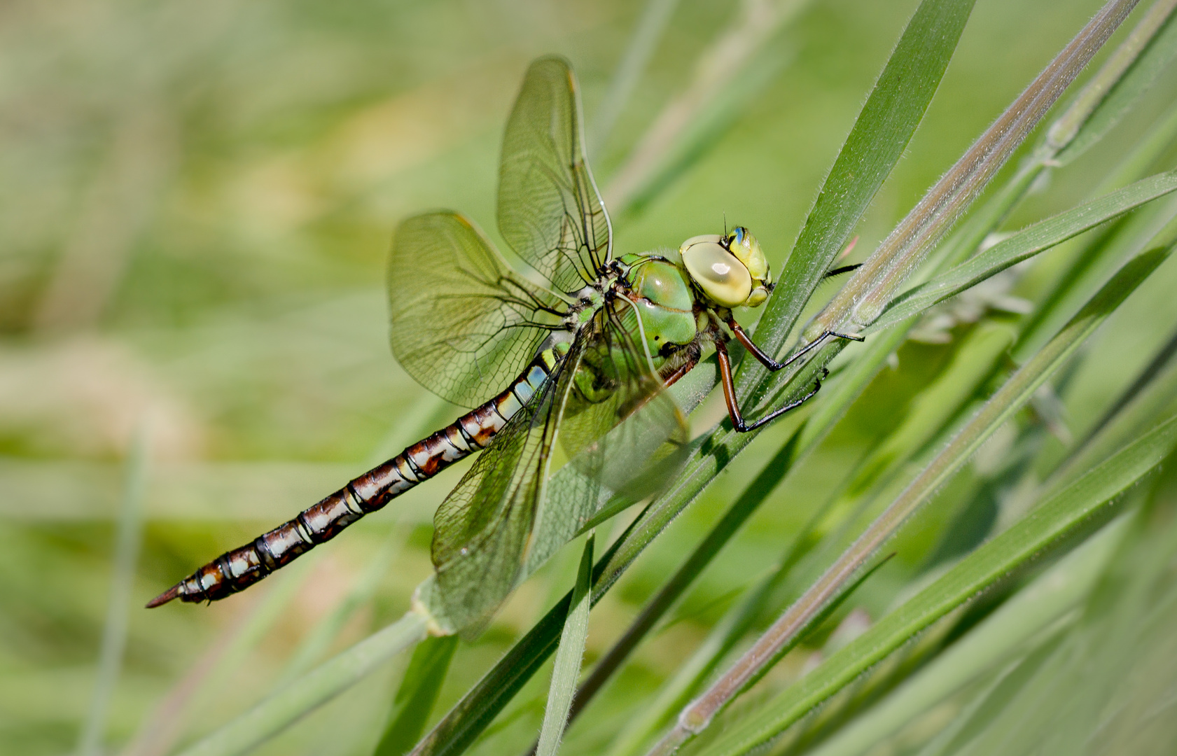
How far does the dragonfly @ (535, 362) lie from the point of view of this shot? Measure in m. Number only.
0.09
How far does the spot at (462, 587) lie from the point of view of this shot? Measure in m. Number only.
0.06
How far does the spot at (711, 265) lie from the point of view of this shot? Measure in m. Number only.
0.08
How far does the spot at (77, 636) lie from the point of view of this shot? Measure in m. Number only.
0.12
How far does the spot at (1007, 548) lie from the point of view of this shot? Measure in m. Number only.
0.05
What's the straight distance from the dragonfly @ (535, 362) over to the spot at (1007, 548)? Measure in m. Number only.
0.05
